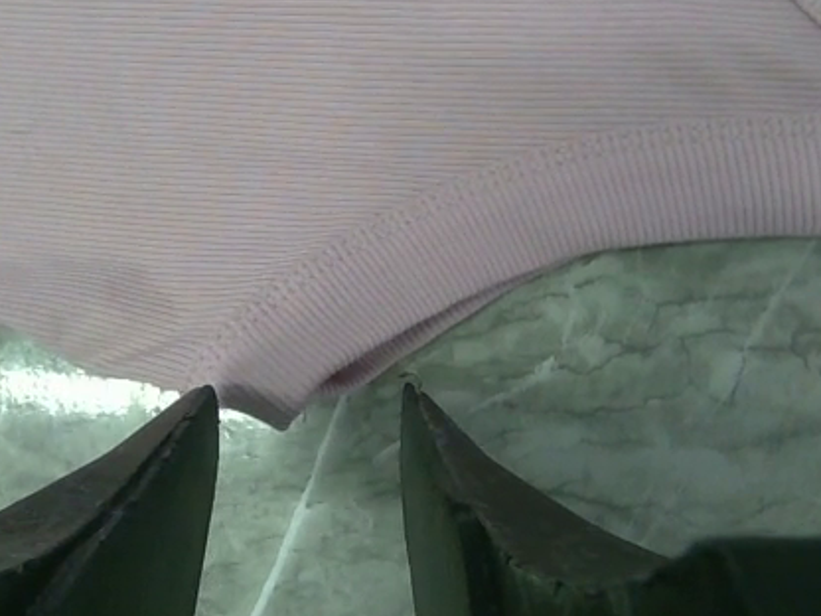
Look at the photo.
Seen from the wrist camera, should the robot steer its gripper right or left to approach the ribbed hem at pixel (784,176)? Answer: right
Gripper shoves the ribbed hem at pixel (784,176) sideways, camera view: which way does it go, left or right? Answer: right
